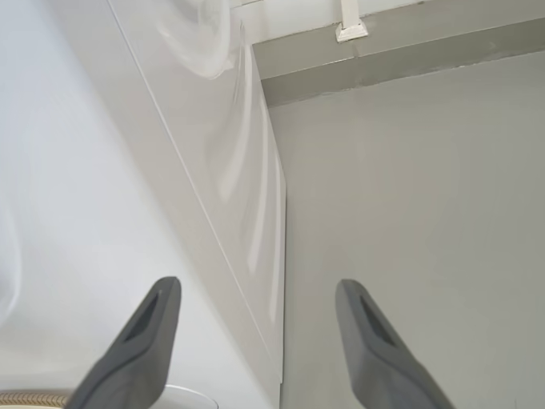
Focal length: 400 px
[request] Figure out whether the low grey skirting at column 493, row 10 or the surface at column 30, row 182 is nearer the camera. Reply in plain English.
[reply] The surface at column 30, row 182, by the look of it.
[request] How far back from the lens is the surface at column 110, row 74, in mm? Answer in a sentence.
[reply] It's 179 millimetres away.
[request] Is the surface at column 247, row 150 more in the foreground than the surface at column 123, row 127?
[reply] no
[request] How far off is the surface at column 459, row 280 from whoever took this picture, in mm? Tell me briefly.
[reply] 500 millimetres or so.
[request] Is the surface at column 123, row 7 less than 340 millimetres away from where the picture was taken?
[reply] yes
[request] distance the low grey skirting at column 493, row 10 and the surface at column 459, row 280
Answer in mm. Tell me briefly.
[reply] Close to 708 millimetres.
